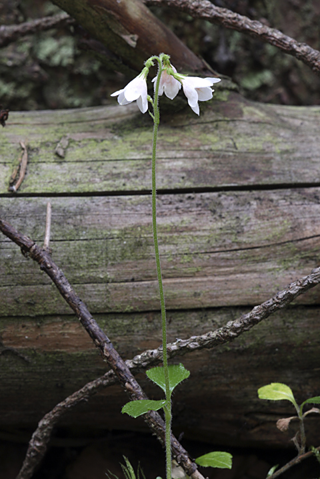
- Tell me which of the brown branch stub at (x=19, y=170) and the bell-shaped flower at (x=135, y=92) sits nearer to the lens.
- the bell-shaped flower
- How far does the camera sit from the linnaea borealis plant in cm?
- The camera is 12.5cm from the linnaea borealis plant.
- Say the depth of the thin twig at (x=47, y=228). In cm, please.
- Estimated at 16.5cm.
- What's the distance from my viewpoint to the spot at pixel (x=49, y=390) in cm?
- That's 16.7cm.
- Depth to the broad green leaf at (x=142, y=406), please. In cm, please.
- About 12.8cm.
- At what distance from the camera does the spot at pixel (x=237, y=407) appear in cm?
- Roughly 17.3cm.
